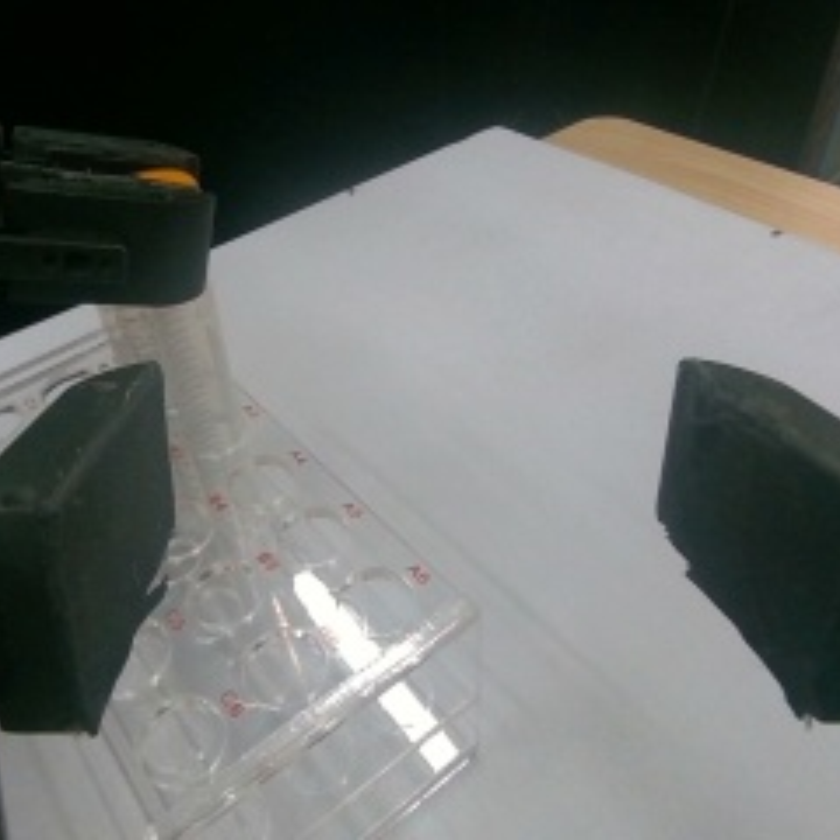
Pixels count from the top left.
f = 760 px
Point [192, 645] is 0.068 meters above the tabletop.
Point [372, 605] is 0.069 meters above the tabletop.
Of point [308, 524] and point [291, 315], point [291, 315] is lower.
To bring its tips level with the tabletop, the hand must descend 0.128 meters.
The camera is 0.210 meters above the tabletop.
